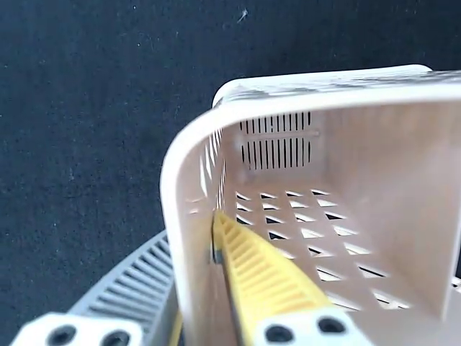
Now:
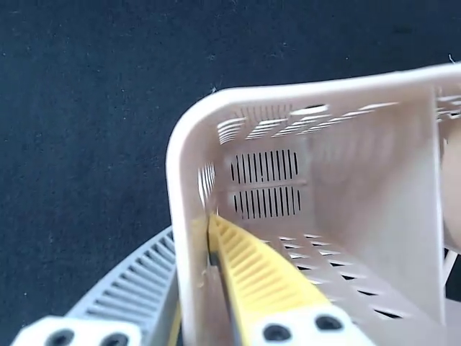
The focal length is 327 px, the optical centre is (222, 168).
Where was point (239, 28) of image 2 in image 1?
out of view
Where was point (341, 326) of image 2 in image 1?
on the gripper
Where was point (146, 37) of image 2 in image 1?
out of view
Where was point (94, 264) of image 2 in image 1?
[121, 203]
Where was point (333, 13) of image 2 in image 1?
out of view
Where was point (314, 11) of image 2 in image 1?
out of view
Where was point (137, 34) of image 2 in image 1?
out of view
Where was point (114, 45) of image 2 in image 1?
out of view
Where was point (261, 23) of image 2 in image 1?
out of view
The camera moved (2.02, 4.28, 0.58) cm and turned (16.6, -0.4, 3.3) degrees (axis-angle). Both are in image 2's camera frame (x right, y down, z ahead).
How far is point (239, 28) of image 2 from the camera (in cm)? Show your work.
In image 1: out of view, so can't triangulate
Estimated depth ~ 26.6 cm
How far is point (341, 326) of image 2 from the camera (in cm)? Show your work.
In image 1: it moves with the camera, so can't triangulate
Estimated depth ~ 7.4 cm
